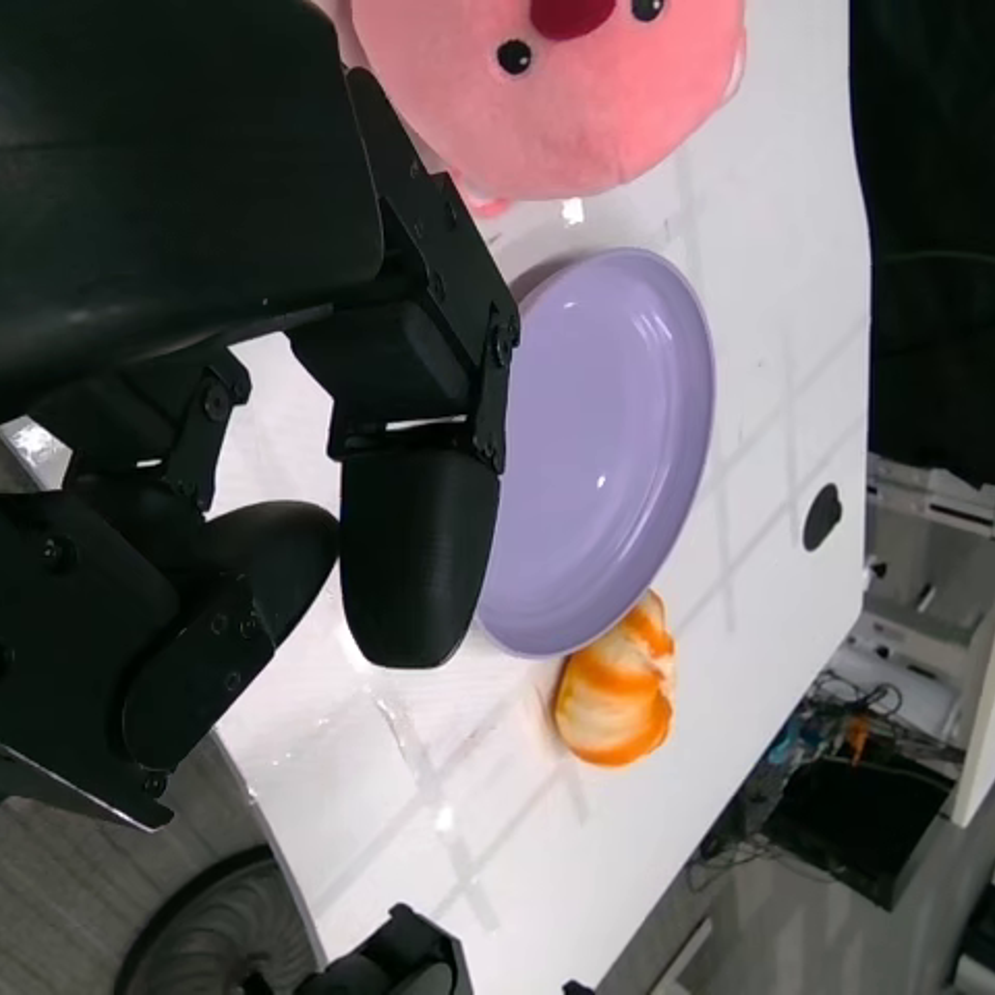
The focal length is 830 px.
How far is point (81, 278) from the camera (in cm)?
6.3
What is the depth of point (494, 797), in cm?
47.3
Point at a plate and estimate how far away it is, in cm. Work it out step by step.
Position in the image: (604, 446)
Edge pixels: (576, 649), (632, 248)
Apparent span = √((632 - 576)² + (649 - 248)²) = 405 px
Real span ≈ 20.7 cm
Depth = focal length × real span / apparent span = 830 × 20.7 / 405 = 42.4 cm
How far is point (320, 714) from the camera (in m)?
0.360
